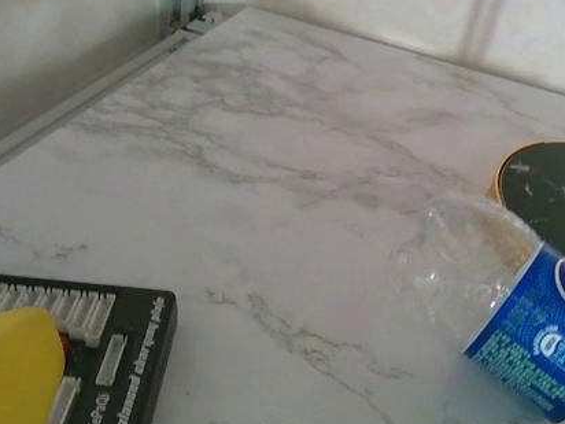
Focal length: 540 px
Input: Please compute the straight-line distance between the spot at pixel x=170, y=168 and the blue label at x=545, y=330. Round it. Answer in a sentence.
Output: The Euclidean distance from the spot at pixel x=170, y=168 to the blue label at x=545, y=330 measures 8 in.
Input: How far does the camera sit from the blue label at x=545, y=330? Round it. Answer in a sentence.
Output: From the viewpoint of this photo, the blue label at x=545, y=330 is 7 in away.
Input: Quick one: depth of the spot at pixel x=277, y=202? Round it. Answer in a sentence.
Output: The spot at pixel x=277, y=202 sits 12 in from the camera.
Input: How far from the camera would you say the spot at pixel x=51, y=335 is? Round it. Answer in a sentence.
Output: The spot at pixel x=51, y=335 has a depth from the camera of 4 in.
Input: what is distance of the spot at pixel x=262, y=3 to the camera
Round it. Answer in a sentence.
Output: Along the camera's viewing axis, the spot at pixel x=262, y=3 is 20 in out.
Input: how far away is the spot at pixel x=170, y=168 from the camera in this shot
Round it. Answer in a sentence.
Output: The z-distance from the camera to the spot at pixel x=170, y=168 is 12 in.
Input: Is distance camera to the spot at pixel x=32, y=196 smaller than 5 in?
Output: no
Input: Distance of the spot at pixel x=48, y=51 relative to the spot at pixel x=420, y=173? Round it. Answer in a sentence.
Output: The distance separating the spot at pixel x=420, y=173 and the spot at pixel x=48, y=51 is roughly 12 in.
